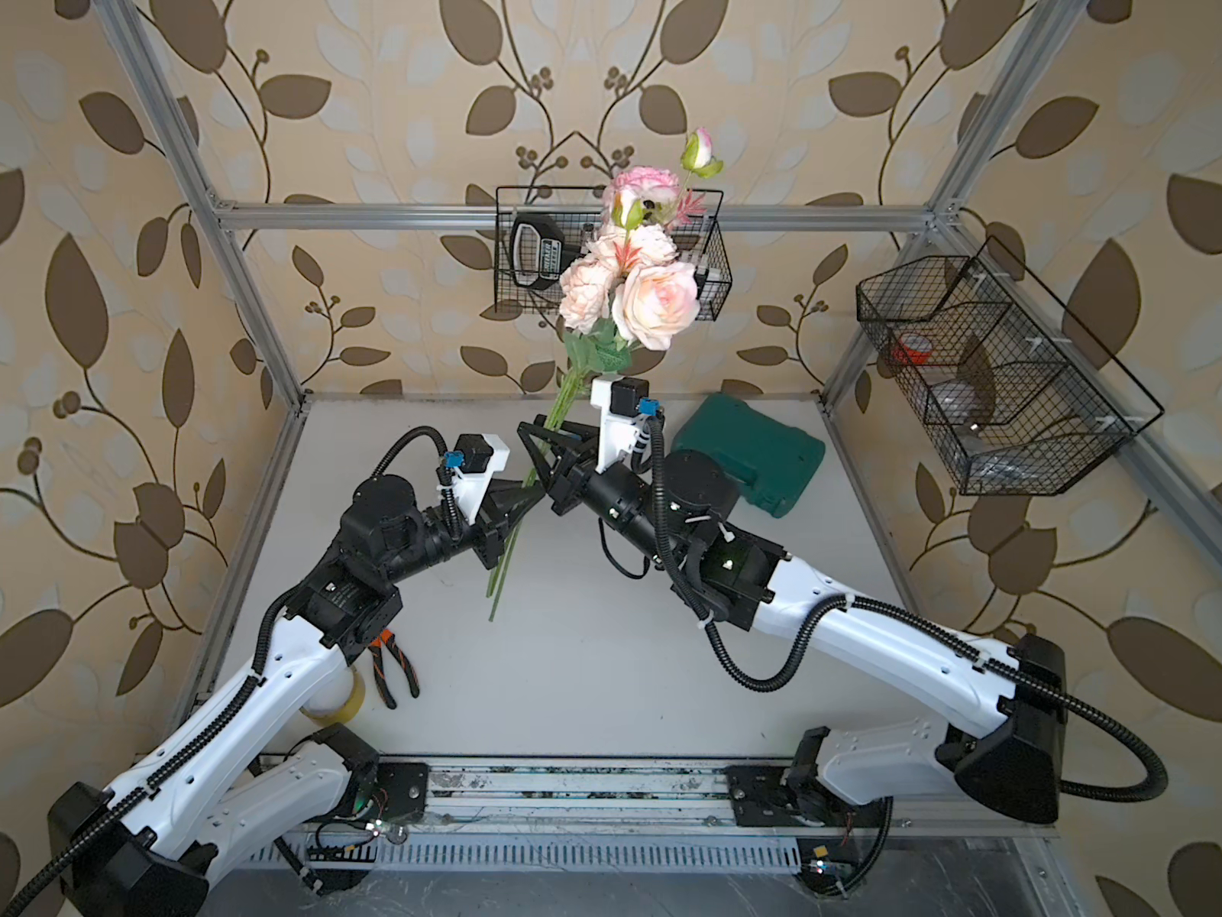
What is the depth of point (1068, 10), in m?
0.71
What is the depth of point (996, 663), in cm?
41.9
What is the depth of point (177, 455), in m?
0.87
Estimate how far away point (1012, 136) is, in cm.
80.6
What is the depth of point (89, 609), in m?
0.70
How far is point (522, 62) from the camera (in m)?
0.78
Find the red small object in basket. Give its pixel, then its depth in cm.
(899, 351), 83.4 cm
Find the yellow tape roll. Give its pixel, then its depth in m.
(349, 710), 0.805 m
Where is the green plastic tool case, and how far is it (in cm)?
(790, 459), 105.1 cm
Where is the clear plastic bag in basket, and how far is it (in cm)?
(955, 402), 81.1 cm
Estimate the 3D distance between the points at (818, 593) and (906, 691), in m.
0.10
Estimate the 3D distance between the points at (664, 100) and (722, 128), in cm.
10.5
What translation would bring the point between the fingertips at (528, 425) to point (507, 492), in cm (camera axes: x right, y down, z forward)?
-2.4, 7.4, 0.3
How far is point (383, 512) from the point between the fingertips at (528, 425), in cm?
19.3
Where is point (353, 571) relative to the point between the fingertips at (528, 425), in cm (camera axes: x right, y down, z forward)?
-17.5, 15.0, -5.6
